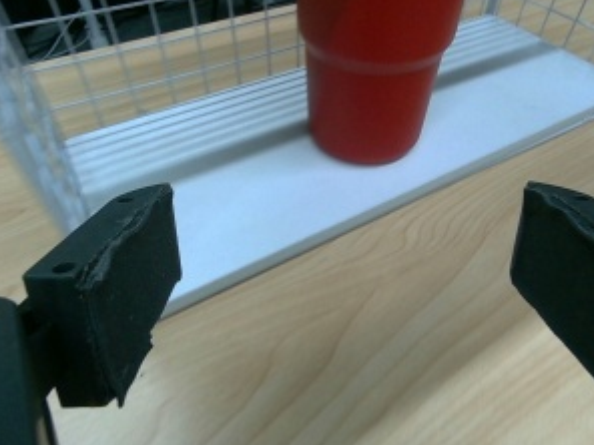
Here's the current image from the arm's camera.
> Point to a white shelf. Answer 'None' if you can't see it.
column 223, row 199
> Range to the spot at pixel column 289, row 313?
22 cm
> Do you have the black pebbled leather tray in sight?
nope
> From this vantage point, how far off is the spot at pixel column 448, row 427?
18 cm
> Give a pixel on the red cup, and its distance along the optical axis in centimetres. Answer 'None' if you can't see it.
column 378, row 71, 23 cm
